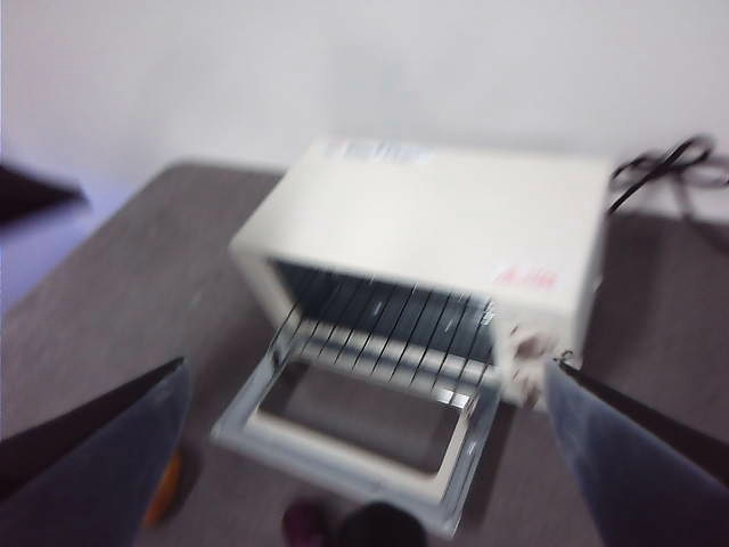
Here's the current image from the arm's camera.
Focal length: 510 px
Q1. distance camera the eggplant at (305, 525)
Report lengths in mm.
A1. Roughly 515 mm

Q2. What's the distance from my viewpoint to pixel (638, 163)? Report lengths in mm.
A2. Roughly 666 mm

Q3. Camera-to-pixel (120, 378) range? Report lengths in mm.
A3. Roughly 722 mm

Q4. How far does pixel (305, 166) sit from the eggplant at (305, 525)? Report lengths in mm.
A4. Roughly 404 mm

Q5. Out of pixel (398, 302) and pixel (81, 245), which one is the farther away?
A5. Pixel (81, 245)

